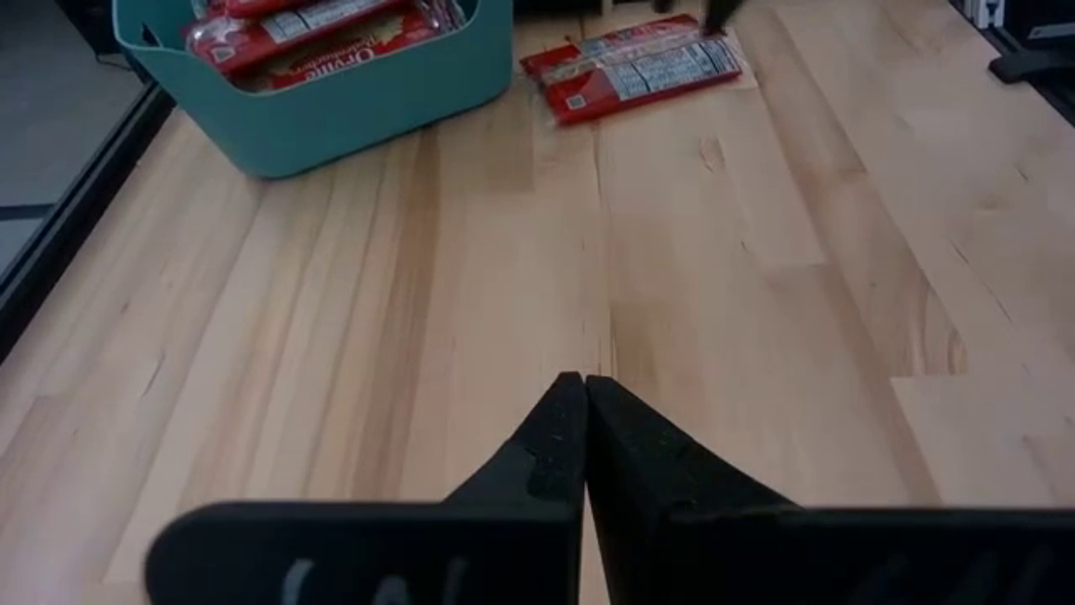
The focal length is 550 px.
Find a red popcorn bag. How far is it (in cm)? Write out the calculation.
Position in the image: (629, 68)
Edge pixels: (543, 92), (724, 41)
Apparent span = √((724 − 543)² + (92 − 41)²) = 188 px
Real span ≈ 16.2 cm
Distance = focal length × real span / apparent span = 550 × 16.2 / 188 = 47.4 cm
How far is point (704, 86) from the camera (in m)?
0.44
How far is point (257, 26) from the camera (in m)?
0.38
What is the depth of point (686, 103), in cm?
42.7
